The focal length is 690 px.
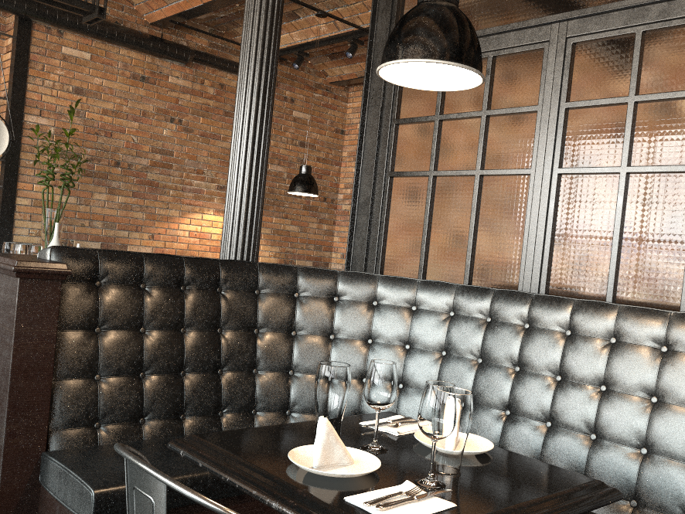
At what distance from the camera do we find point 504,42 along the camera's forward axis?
11.2ft

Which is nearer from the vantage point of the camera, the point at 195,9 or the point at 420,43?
the point at 420,43

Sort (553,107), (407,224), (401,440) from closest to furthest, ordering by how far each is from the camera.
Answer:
(401,440), (553,107), (407,224)

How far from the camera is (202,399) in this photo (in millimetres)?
2811

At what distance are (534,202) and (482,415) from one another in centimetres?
107

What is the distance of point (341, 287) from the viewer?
10.2 ft

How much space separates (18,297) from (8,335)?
0.15 m

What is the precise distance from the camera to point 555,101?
3.16 meters

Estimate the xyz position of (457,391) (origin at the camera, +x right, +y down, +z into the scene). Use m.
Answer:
(0.30, 0.35, 1.79)

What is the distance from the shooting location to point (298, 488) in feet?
4.97

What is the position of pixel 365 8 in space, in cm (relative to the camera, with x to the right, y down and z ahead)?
(22, -233, 648)

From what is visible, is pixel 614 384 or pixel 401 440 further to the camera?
pixel 614 384

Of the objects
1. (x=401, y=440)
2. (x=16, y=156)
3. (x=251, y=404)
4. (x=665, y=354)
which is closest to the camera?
(x=401, y=440)

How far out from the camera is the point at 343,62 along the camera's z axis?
8488 millimetres

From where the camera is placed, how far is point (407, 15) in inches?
70.3

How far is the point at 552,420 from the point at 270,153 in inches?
256

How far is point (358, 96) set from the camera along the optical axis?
30.0 feet

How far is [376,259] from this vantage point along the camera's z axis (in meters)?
3.96

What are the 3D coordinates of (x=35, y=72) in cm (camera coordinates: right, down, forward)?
(-292, -176, 661)

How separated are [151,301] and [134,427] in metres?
0.49

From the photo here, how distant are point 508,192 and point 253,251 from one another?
1325 millimetres

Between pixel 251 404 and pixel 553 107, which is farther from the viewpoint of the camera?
pixel 553 107

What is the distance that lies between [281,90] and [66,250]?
6352 mm
